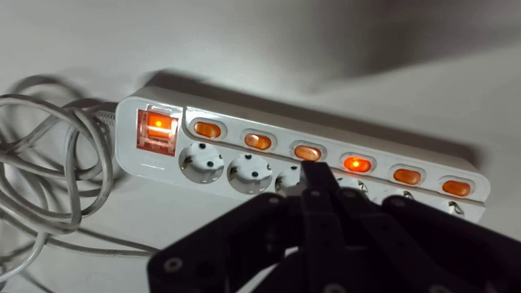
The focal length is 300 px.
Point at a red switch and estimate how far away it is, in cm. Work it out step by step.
Location: (157, 131)
Edges: (137, 130), (176, 135)
Apparent span = √((176 - 137)² + (135 - 130)²) = 39 px
Physical span ≈ 3.2 cm
Distance = focal length · physical span / apparent span = 300 · 3.2 / 39 = 24.6 cm
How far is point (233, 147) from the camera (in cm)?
24.7
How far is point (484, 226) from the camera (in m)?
0.302
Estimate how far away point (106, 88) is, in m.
0.273
